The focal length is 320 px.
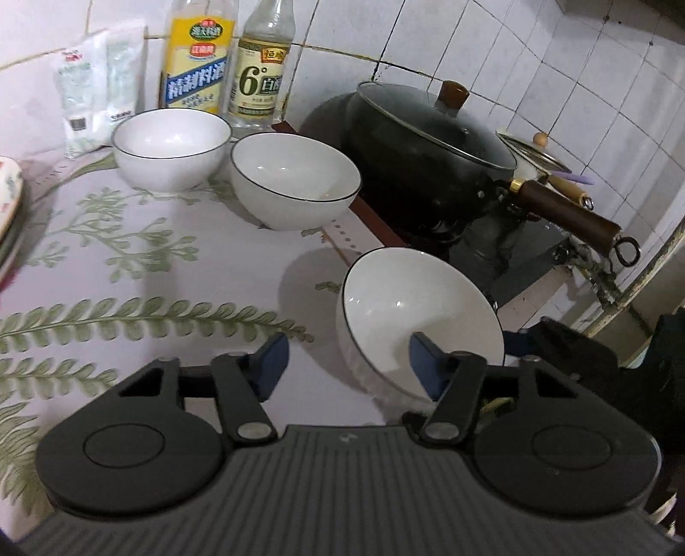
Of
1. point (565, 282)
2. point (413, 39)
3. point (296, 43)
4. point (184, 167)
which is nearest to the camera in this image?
point (184, 167)

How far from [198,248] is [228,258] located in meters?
0.028

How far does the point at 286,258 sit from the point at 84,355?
0.183 m

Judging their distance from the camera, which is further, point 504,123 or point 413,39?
point 504,123

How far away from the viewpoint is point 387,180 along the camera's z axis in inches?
14.54

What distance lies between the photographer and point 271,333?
8.58 inches

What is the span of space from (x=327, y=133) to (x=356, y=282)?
414 mm

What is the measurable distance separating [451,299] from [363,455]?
189 millimetres

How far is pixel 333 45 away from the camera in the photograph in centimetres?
40.6

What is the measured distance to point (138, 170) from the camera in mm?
219

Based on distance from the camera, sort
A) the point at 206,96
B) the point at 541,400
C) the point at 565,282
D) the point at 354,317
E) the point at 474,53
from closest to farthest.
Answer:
the point at 541,400
the point at 354,317
the point at 206,96
the point at 474,53
the point at 565,282

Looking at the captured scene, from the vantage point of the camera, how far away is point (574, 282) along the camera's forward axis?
798 millimetres

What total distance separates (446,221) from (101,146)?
44.9 centimetres

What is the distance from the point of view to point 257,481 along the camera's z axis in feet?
0.148

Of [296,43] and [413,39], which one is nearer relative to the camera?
[296,43]

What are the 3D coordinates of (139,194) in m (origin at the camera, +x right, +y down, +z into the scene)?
(-0.202, -0.068, 0.261)

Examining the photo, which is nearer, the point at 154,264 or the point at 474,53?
the point at 154,264

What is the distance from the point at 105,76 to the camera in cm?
23.2

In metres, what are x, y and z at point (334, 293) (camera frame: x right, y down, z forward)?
(-0.009, 0.024, 0.263)

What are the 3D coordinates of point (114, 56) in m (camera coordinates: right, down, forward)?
(-0.257, -0.232, 0.226)

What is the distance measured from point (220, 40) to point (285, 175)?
7.10 inches

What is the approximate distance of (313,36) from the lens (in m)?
0.378

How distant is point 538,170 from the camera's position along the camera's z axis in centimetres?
59.1
